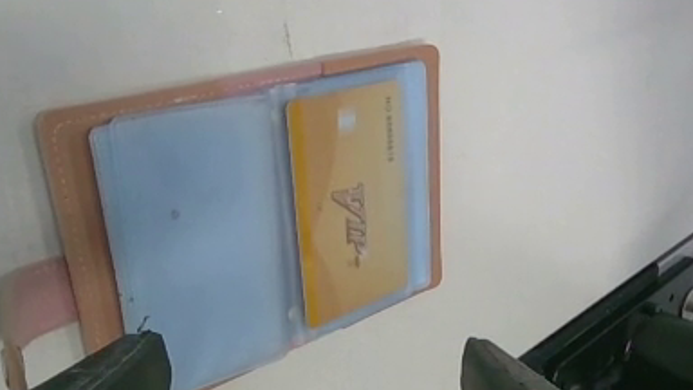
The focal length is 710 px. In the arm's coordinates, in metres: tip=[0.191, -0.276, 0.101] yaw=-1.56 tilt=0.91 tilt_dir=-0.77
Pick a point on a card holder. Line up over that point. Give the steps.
Card holder: at (188, 241)
Spot straight below the gripper: (131, 261)
Offset right in the picture ≈ 0.020 m
Offset up in the picture ≈ 0.003 m
Picture right, in the arm's axes = (cos(yaw), sin(yaw)) = (cos(-1.56), sin(-1.56)) = (0.011, -1.000)
Picture up, in the arm's axes = (-sin(yaw), cos(yaw)) = (1.000, 0.011)
Move = offset right * picture right + offset up * picture up = 0.020 * (0.011, -1.000) + 0.003 * (1.000, 0.011) = (0.003, -0.020) m
Goal = tip + move = (0.191, -0.276) + (0.003, -0.020) = (0.194, -0.296) m
Distance to move = sqrt(0.003^2 + (-0.020)^2) = 0.02022 m
Lined up already (within 0.02 m)? 0.02022 >= 0.02, so no
